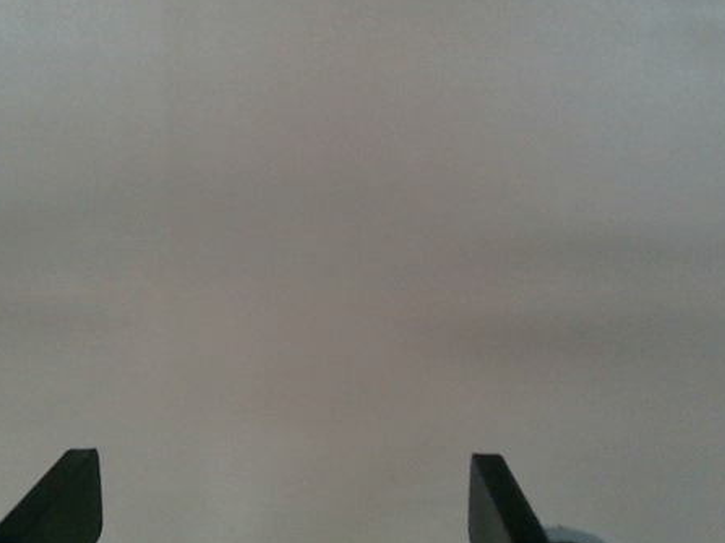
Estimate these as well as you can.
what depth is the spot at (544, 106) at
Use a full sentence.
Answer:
The camera is separated from the spot at (544, 106) by 0.55 meters.
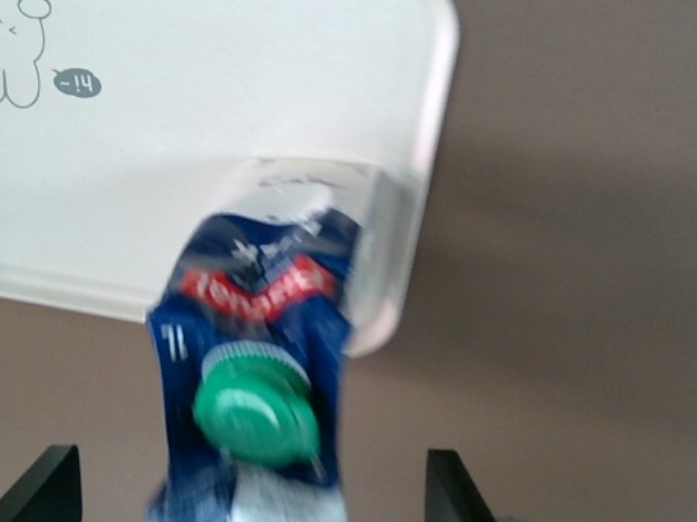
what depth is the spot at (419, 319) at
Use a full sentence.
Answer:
The camera is separated from the spot at (419, 319) by 0.37 meters.
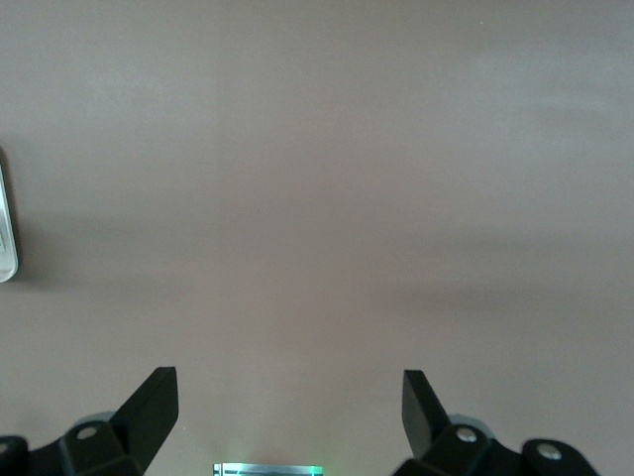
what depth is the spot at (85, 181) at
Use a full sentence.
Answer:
The camera is separated from the spot at (85, 181) by 0.56 meters.
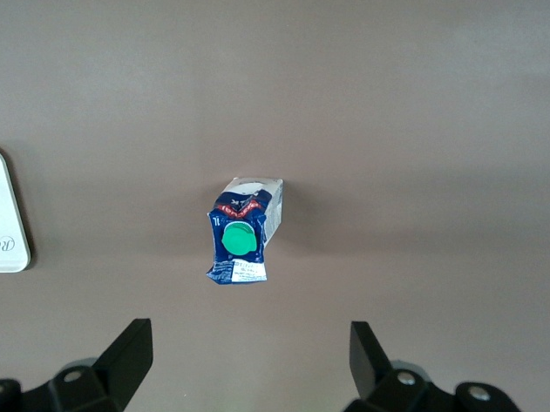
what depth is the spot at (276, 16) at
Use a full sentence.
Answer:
The camera is separated from the spot at (276, 16) by 0.45 meters.
